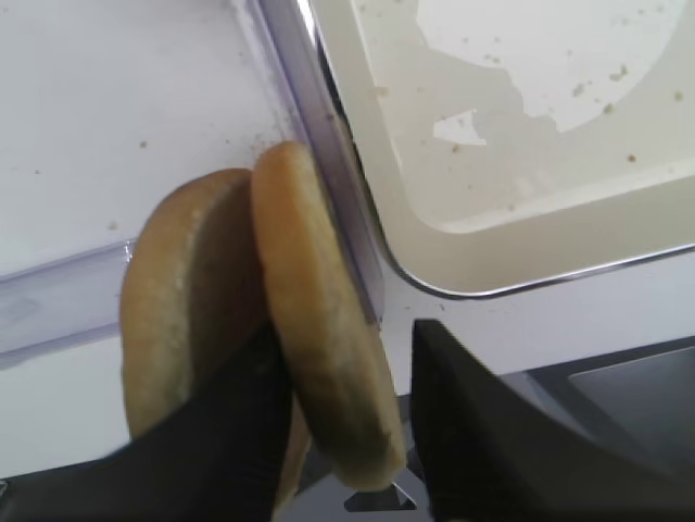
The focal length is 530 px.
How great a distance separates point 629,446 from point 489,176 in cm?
25.3

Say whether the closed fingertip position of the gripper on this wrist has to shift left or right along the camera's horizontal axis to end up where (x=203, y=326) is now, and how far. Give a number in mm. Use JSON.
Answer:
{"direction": "left", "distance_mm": 30}

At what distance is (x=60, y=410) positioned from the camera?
0.228m

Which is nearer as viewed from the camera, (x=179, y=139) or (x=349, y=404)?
(x=349, y=404)

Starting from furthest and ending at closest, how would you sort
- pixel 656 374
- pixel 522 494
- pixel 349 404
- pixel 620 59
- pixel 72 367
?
pixel 656 374, pixel 72 367, pixel 620 59, pixel 349 404, pixel 522 494

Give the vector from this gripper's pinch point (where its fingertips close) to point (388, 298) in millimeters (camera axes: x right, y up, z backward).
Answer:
(14, 4, -78)

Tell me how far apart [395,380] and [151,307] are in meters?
0.137

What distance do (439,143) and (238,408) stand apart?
0.111 meters

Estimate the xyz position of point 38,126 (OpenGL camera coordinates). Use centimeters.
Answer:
(-9.7, 3.4, -16.8)

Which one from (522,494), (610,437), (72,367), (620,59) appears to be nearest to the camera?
(522,494)

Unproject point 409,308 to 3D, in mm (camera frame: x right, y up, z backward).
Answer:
(23, -27, -201)

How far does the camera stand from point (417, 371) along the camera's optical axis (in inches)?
4.32

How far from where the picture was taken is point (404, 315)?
203 millimetres

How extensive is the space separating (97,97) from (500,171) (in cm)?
12.7

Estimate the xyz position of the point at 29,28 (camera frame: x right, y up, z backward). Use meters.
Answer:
(-0.091, 0.059, -0.154)

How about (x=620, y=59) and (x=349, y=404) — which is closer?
(x=349, y=404)

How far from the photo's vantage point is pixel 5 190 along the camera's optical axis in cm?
17.8

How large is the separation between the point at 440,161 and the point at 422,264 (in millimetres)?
33

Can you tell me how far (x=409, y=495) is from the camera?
338 mm

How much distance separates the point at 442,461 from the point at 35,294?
0.170m

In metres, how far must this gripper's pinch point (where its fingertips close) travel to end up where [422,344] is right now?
0.023

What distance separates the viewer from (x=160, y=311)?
0.337 ft

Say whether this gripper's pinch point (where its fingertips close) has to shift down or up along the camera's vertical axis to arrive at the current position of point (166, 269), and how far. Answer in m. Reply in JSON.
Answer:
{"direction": "up", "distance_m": 0.021}

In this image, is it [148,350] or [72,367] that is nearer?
[148,350]

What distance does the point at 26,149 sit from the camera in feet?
0.562

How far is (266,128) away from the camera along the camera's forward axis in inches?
6.57

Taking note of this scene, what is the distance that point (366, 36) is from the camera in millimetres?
151
